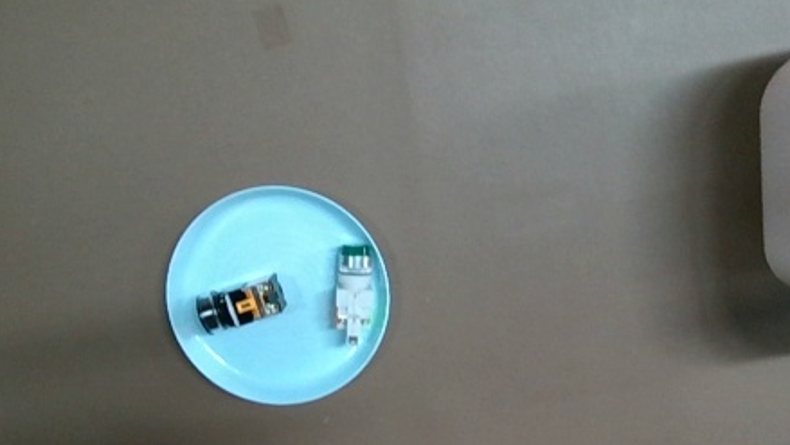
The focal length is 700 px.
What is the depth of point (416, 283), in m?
0.601
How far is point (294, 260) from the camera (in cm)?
58.8
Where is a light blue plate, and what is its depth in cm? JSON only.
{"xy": [288, 357], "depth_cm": 60.7}
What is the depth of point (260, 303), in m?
0.571
